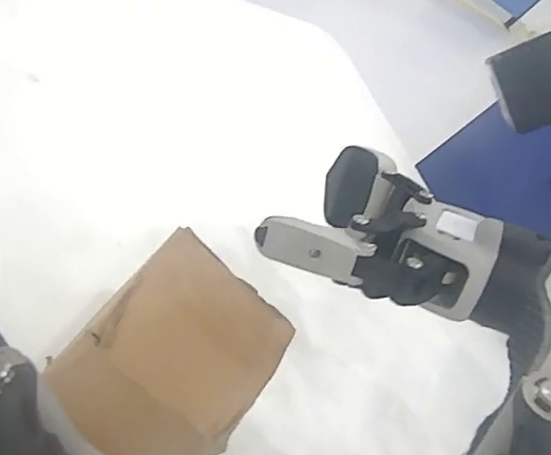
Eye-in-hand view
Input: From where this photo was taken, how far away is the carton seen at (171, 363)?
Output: 21.3cm
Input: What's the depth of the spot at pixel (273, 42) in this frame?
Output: 61.8cm
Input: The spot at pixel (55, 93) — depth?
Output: 36.9cm
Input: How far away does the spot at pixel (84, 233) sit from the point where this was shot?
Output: 32.2cm
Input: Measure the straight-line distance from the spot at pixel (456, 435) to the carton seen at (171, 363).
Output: 32.5cm
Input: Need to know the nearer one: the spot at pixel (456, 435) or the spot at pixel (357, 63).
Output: the spot at pixel (456, 435)
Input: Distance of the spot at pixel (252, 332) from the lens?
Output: 24.0cm
